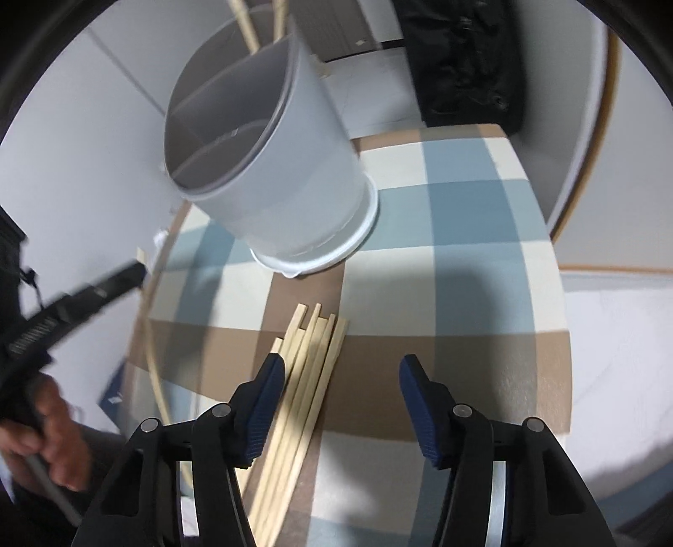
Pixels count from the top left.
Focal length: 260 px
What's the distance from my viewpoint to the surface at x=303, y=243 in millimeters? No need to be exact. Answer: Roughly 162 millimeters from the viewpoint.
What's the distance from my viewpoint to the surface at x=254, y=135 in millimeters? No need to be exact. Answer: 101 millimeters or so.
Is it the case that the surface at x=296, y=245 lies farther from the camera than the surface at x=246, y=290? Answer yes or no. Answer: No.
